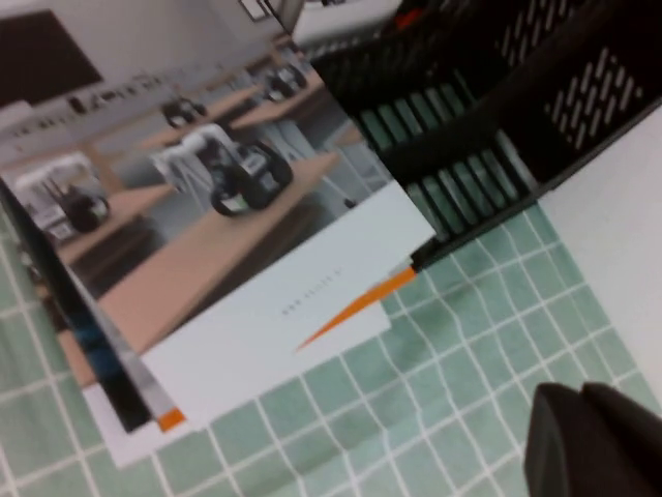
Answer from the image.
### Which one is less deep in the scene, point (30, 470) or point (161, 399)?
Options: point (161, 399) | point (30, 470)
point (161, 399)

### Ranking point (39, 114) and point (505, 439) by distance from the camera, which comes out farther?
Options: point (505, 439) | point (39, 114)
point (505, 439)

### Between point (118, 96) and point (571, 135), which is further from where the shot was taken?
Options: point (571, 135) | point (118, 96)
point (571, 135)

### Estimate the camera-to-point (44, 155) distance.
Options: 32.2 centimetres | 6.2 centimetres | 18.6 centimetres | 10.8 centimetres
32.2 centimetres

